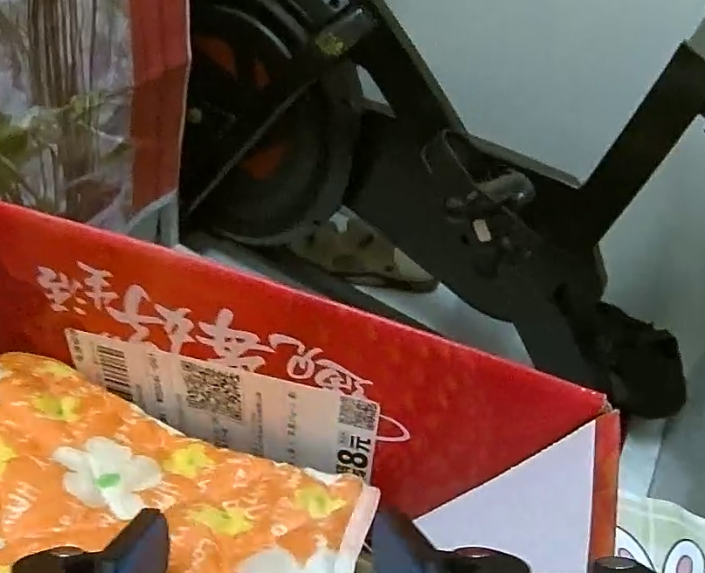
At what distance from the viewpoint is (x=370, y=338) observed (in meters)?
0.21

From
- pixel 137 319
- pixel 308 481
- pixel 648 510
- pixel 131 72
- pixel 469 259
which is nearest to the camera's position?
pixel 308 481

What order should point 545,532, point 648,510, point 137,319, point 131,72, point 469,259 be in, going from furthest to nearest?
1. point 469,259
2. point 131,72
3. point 648,510
4. point 137,319
5. point 545,532

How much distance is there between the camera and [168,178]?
0.96 metres

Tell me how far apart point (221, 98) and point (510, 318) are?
1.836ft

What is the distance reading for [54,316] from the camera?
0.24m

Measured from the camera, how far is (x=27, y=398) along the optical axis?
8.44 inches

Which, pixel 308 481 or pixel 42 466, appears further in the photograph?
pixel 308 481

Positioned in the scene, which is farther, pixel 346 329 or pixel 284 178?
pixel 284 178

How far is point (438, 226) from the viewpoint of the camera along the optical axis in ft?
3.20

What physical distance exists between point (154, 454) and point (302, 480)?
52 mm

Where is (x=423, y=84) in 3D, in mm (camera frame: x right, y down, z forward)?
(98, -270, 841)

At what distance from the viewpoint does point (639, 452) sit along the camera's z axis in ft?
3.21

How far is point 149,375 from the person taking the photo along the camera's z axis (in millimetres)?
247

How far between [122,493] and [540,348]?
0.88 m

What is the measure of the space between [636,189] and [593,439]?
2.106 ft

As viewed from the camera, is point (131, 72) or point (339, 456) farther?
point (131, 72)

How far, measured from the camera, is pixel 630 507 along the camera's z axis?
1.097 feet

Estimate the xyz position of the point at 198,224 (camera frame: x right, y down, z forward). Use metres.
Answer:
(-0.274, -0.114, 1.152)

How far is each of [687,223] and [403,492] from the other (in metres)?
0.96

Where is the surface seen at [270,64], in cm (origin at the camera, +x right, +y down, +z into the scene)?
(-11.2, -32.7, 91.2)

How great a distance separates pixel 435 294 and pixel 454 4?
20.36 inches

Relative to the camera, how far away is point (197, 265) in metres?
0.21
